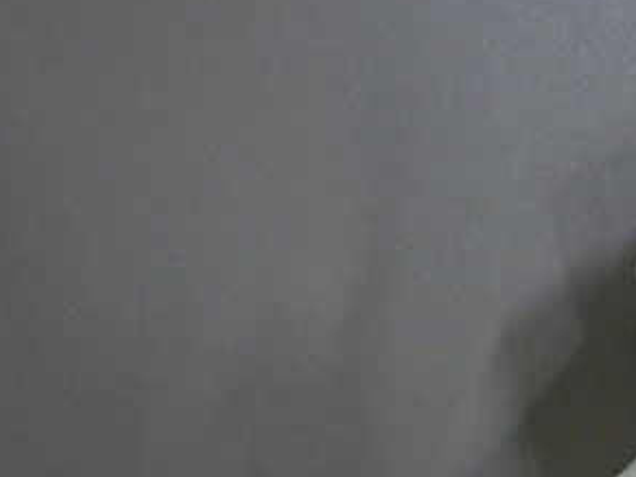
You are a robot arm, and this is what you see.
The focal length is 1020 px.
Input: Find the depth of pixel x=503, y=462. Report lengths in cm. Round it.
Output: 18 cm
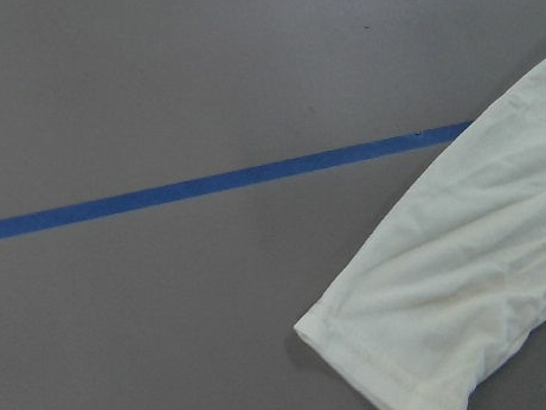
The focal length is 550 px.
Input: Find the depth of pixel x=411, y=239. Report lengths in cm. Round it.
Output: 31 cm
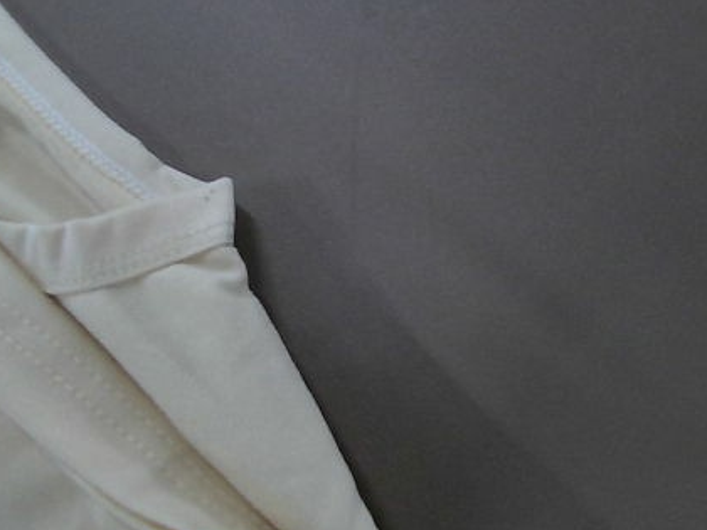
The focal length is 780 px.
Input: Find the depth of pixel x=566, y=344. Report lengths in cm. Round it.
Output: 19 cm
